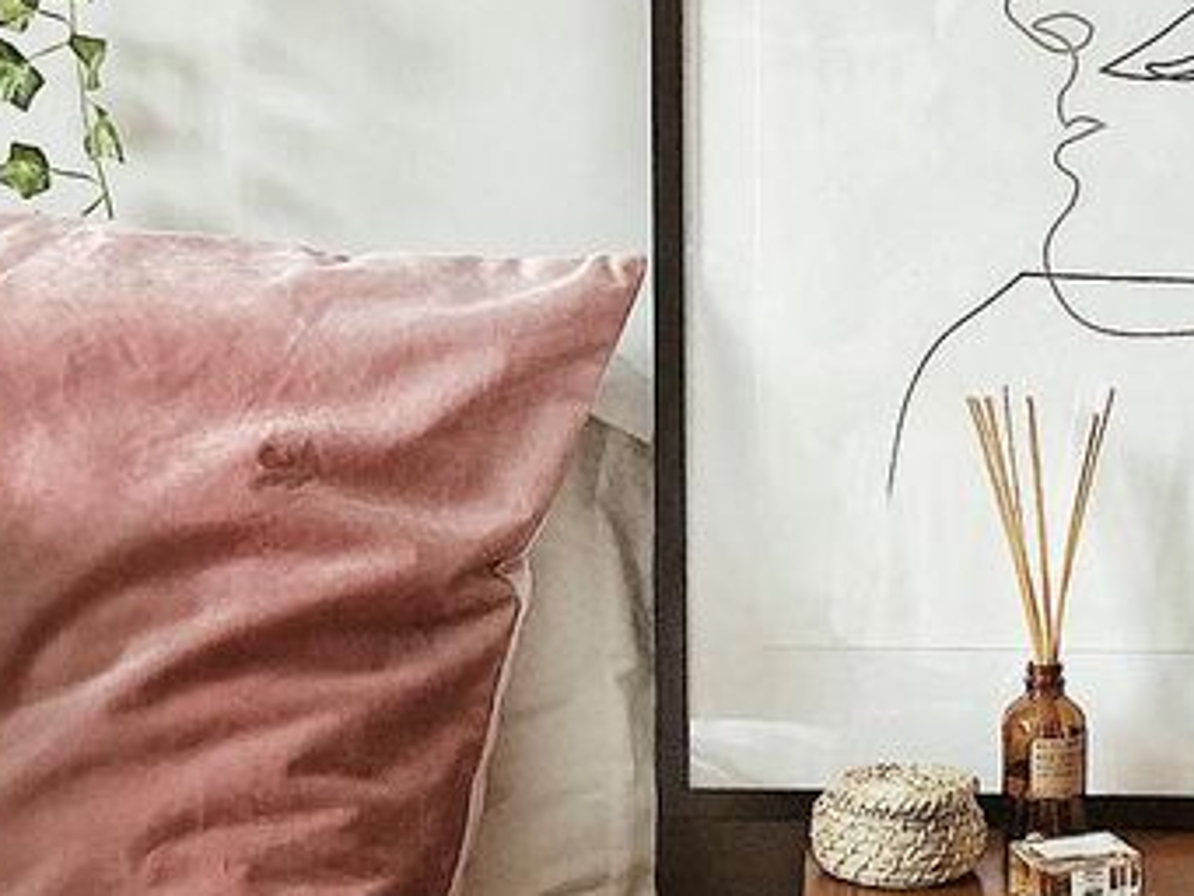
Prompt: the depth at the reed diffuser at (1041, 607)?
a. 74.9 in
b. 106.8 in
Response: b.

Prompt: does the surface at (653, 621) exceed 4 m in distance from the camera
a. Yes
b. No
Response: b.

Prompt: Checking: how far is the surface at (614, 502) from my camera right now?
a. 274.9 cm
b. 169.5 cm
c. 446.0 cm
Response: a.

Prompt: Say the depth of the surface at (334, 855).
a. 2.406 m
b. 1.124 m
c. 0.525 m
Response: a.

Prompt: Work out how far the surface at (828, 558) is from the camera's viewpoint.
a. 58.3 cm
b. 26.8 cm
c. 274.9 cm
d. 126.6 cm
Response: c.

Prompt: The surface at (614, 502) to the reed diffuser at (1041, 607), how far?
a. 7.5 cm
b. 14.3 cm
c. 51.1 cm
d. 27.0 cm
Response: d.

